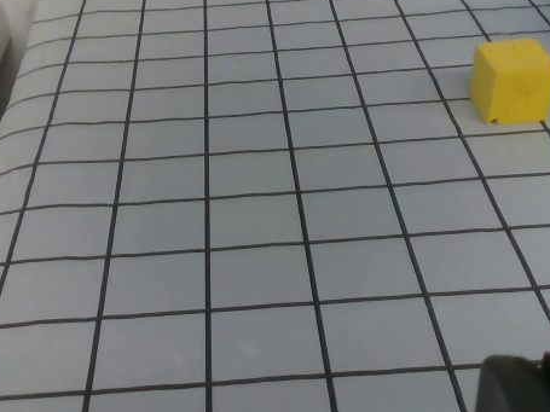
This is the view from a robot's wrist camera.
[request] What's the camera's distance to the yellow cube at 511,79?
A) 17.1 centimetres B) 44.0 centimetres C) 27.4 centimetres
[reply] B
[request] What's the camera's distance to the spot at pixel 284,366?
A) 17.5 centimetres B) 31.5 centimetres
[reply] B
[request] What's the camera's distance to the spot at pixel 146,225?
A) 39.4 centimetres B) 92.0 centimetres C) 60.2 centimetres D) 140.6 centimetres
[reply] A
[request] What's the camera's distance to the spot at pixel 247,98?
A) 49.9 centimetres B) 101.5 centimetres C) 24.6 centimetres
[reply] A
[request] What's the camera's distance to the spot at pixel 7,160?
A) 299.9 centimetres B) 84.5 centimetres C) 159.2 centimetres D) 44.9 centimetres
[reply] D
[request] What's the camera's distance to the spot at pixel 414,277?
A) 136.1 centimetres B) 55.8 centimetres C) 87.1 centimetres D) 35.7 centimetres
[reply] D
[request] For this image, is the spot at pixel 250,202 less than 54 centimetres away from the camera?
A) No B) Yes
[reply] B
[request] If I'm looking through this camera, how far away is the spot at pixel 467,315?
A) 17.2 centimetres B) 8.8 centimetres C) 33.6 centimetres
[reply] C
